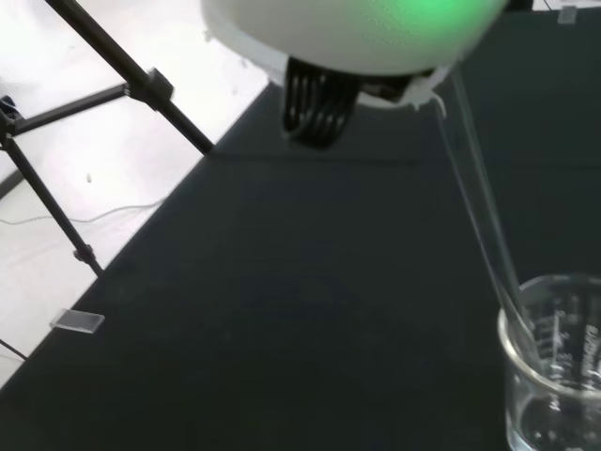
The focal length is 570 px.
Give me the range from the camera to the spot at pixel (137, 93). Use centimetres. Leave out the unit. 61.4
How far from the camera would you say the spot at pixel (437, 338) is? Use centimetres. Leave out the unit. 38.1
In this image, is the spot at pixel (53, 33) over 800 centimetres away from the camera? No.
